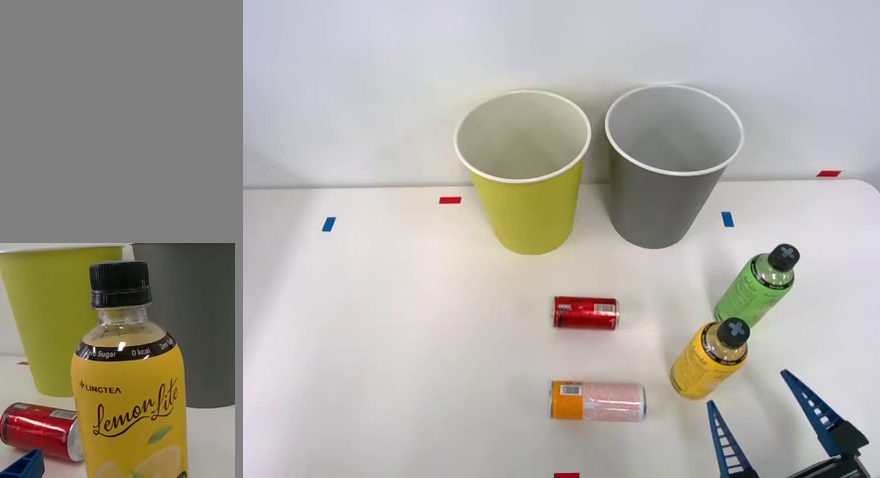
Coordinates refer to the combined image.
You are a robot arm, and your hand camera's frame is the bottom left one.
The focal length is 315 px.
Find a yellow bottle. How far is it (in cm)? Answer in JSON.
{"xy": [135, 451], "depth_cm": 15.9}
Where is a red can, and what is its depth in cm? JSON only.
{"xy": [41, 429], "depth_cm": 33.7}
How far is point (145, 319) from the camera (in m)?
0.166
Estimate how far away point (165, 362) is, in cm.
15.4
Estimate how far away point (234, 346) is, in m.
0.411
